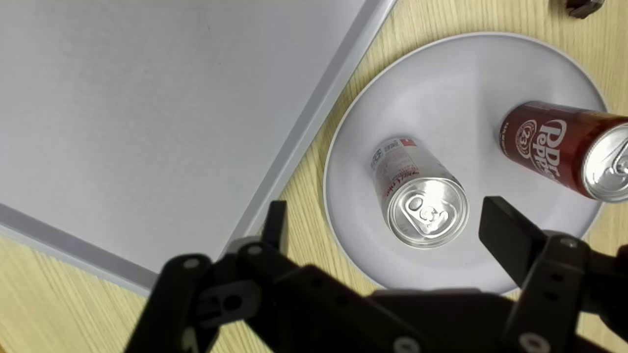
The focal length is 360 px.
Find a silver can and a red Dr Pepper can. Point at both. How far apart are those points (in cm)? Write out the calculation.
Silver can: at (421, 195), depth ≈ 23.2 cm
Red Dr Pepper can: at (559, 147), depth ≈ 24.8 cm
Gap across the image ≈ 10.5 cm
Depth gap = 24.8 - 23.2 = 1.6 cm
Distance = sqrt(gap across the image^2 + depth gap^2) = sqrt(10.5^2 + 1.6^2) = 10.6 cm
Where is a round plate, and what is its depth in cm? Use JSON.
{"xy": [456, 88], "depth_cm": 31.4}
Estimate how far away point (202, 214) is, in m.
0.353
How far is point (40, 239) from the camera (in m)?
0.346
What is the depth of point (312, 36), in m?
0.299
